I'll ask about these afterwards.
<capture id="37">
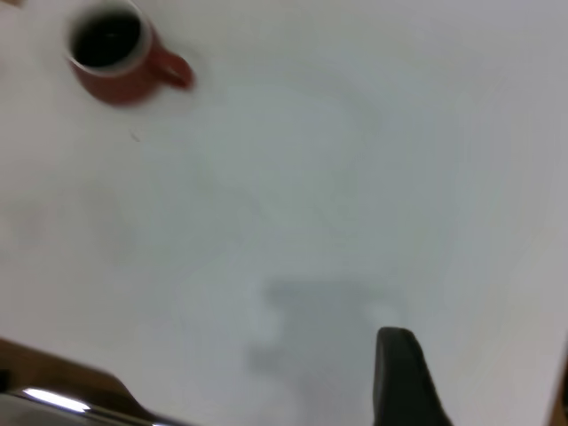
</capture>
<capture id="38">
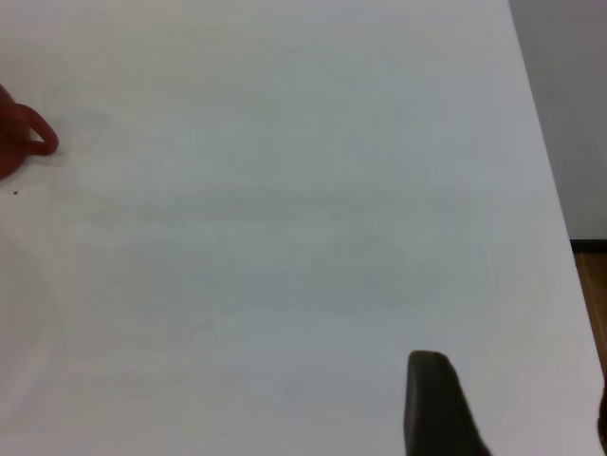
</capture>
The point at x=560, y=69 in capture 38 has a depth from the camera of 1.03 meters.
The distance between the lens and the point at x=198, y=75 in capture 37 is 0.62 meters.
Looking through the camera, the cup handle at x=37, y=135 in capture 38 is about 0.59 meters away.
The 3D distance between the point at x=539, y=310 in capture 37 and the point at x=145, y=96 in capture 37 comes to 0.50 meters.
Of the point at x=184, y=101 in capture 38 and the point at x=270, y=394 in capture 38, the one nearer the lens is the point at x=270, y=394 in capture 38.
